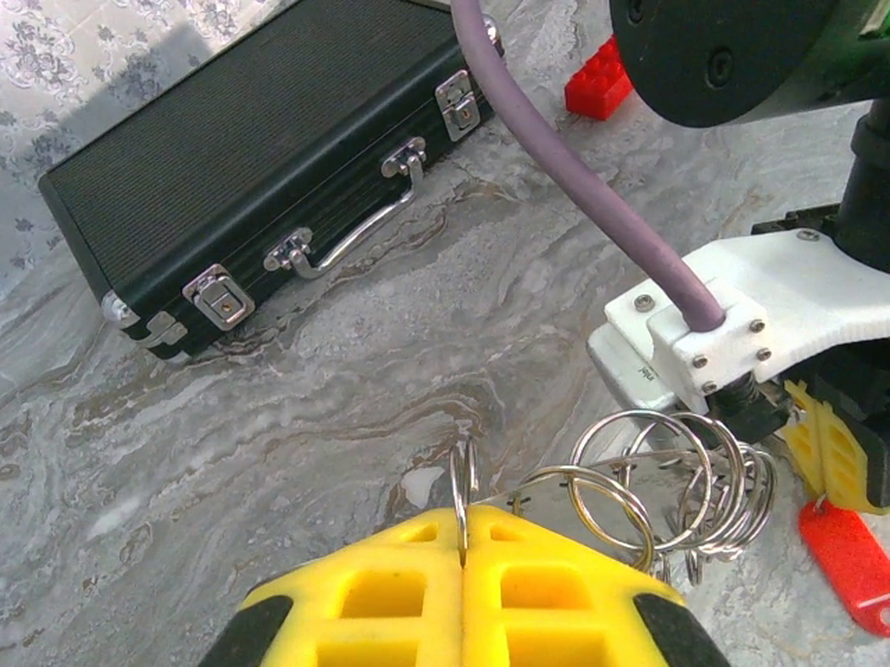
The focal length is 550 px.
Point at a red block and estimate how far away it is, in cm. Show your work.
Pixel: (598, 89)
Endpoints: (584, 66), (621, 102)
Apparent size = √((621 − 584)² + (102 − 66)²) = 52 px
True size ≈ 3.5 cm
Distance = focal length × true size ÷ apparent size = 550 × 3.5 ÷ 52 = 37.0 cm
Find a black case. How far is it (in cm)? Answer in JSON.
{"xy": [245, 179], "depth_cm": 32.1}
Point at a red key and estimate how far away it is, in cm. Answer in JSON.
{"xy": [848, 552], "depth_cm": 20.2}
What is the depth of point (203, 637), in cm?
25.3
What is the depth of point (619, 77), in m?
0.359
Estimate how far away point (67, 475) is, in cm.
32.6
